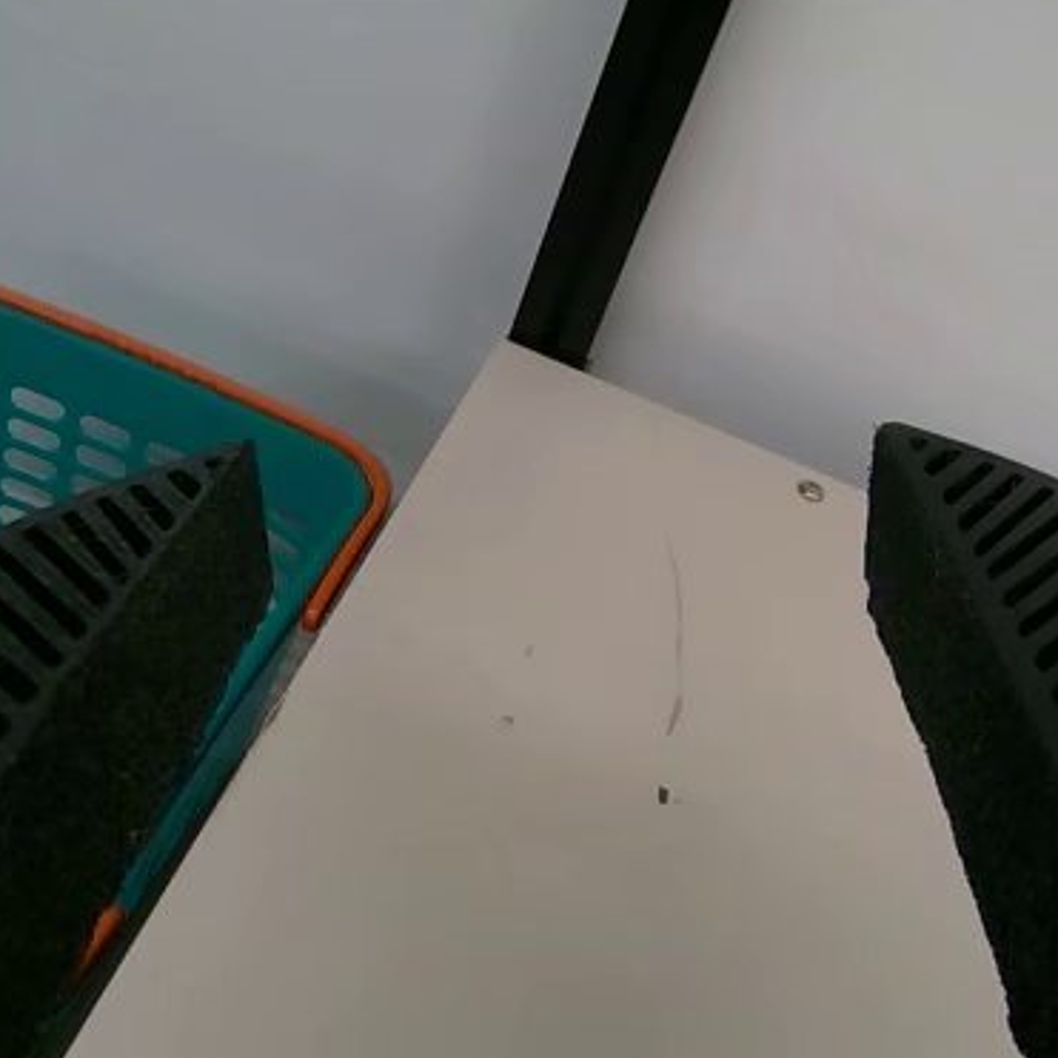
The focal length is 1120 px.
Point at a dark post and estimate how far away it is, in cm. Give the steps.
Pixel: (668, 64)
Opposite edges: (613, 39), (700, 74)
Span in the image = √((700 − 613)² + (74 − 39)²) = 94 px
Actual span ≈ 3.9 cm
Depth = focal length × actual span ÷ span in the image = 1120 × 3.9 ÷ 94 = 46.5 cm
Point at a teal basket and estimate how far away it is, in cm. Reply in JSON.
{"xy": [78, 335], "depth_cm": 49.0}
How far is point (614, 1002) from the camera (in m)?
0.320
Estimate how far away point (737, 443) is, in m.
0.544
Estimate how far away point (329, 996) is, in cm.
29.3
